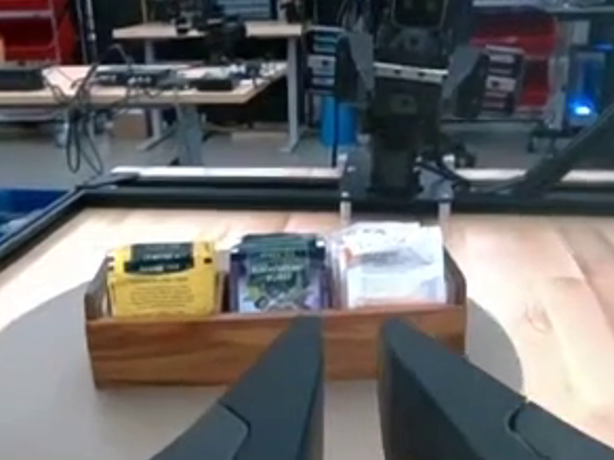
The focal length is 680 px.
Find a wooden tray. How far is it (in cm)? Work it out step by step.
Location: (146, 351)
Edges: (87, 327), (466, 318)
Apparent span = sqrt((466 - 87)^2 + (327 - 318)^2) = 379 px
Real span ≈ 23.9 cm
Depth = focal length * real span / apparent span = 680 * 23.9 / 379 = 42.9 cm
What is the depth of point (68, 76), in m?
2.240
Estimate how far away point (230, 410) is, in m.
0.074
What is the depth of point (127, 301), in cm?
43.2
